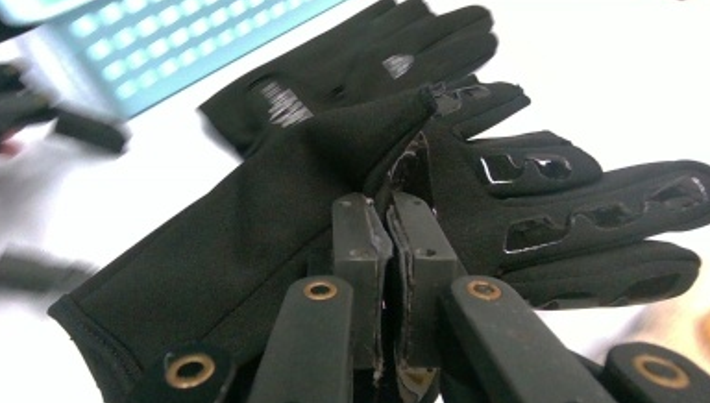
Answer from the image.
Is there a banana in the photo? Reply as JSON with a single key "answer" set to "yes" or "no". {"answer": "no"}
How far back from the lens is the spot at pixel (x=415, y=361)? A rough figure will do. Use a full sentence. As far as I can tell, the spot at pixel (x=415, y=361) is 79 mm from the camera.
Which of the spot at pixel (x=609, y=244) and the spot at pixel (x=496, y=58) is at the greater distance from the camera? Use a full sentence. Of the spot at pixel (x=609, y=244) and the spot at pixel (x=496, y=58), the one with the larger depth is the spot at pixel (x=496, y=58).
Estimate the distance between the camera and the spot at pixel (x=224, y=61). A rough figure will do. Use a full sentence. In camera coordinates, the spot at pixel (x=224, y=61) has a depth of 288 mm.
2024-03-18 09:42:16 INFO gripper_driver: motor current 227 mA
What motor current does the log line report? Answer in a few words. 227 mA
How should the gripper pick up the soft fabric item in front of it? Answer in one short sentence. Pinch a fold of the fabric firmly between the jaws and lift slowly so it doesn't slip.
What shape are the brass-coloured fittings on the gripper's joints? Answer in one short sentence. They are round rings.
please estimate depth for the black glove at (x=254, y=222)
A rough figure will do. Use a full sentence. Relative to the camera, the black glove at (x=254, y=222) sits at a depth of 130 mm.
